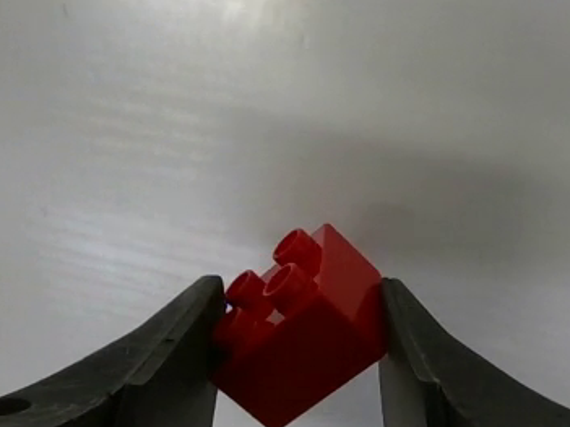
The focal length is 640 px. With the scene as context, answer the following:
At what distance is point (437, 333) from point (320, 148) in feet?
0.269

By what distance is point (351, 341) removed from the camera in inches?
5.35

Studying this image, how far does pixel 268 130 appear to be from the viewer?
17.7cm

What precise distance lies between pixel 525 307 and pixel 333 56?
93mm

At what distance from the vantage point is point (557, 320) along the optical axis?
0.186m

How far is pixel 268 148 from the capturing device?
179mm

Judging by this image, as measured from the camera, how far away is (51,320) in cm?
20.2

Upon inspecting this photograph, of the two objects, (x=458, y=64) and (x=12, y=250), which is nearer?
(x=458, y=64)

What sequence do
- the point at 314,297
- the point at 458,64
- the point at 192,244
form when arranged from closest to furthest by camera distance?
the point at 314,297 < the point at 458,64 < the point at 192,244

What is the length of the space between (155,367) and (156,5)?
0.110 metres

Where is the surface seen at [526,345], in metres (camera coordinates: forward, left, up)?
(0.189, -0.074, -0.040)

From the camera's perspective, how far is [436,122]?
0.564ft

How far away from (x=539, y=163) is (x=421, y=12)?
0.173ft

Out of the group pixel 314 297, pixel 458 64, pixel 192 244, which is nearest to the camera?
pixel 314 297

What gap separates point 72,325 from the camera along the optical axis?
20.1 cm

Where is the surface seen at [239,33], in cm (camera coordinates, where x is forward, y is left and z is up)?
(17.0, 1.2, 4.8)

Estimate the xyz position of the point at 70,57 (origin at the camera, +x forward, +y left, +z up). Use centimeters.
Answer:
(17.6, 5.8, 4.2)

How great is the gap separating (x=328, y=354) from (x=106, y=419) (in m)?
0.070

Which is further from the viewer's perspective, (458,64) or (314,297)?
(458,64)

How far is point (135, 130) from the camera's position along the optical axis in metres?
0.181

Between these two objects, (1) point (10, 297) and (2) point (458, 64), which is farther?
(1) point (10, 297)

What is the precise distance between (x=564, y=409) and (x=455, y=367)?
0.018 meters

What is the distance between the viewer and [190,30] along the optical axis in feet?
0.560
